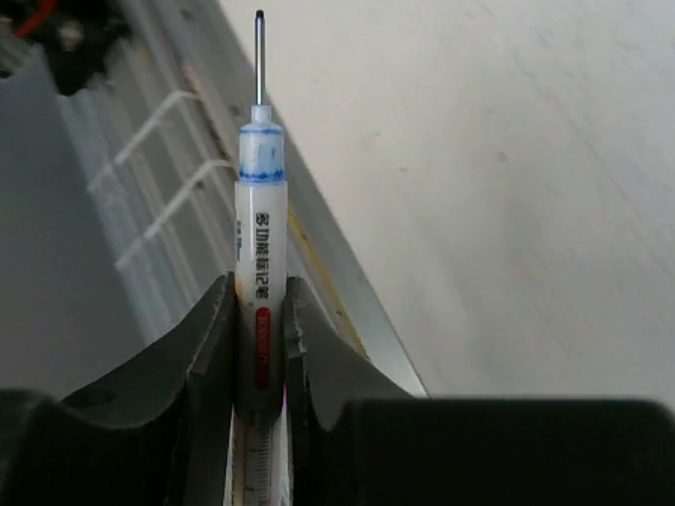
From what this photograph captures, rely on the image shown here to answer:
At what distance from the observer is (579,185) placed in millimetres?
193

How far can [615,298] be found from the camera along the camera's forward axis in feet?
0.615

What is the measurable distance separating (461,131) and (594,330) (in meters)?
0.079

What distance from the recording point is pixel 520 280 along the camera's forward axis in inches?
8.01

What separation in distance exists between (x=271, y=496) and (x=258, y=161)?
0.239ft

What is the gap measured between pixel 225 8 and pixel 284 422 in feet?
0.722

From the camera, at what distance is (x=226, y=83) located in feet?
0.927

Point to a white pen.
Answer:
[261,250]

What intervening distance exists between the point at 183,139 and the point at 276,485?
21.3 centimetres

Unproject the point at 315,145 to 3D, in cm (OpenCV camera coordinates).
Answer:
(-1.0, -4.6, 25.0)

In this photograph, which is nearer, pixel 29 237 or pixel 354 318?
pixel 354 318

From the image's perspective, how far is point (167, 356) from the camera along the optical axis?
93mm

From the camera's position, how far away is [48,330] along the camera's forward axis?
0.373 metres

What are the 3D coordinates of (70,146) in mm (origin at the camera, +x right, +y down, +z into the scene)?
(-170, -67, 358)

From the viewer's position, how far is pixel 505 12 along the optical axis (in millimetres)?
204

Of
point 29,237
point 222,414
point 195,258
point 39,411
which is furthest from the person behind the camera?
point 29,237

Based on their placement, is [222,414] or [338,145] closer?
[222,414]

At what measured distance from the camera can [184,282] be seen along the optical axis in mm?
299
